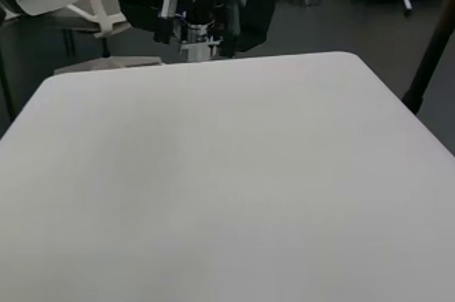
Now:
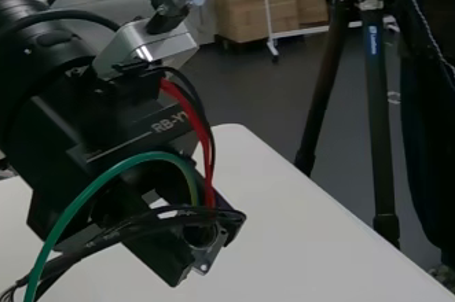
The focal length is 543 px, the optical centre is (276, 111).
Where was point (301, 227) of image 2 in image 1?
[390, 147]
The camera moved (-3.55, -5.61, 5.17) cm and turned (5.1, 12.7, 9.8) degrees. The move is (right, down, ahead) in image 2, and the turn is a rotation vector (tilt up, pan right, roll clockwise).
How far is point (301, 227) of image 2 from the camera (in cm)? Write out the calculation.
Same point in image 1: (390, 147)
Lens distortion: small
Corrected for the turn = (390, 147) rotated by (-5.1, -12.7, -9.8) degrees = (277, 185)
Parallax in y = 185 - 227 = -42 px
Pixels from centre = 185 - 111 = 74 px
Depth = (focal length · move down - pixels from centre · move ahead) / parallax = (543 · (-5.61) - 74 · 5.17) / (-42) = (-3046.23 - 382.58) / (-42) = -3428.81 / (-42) = 81.6 cm
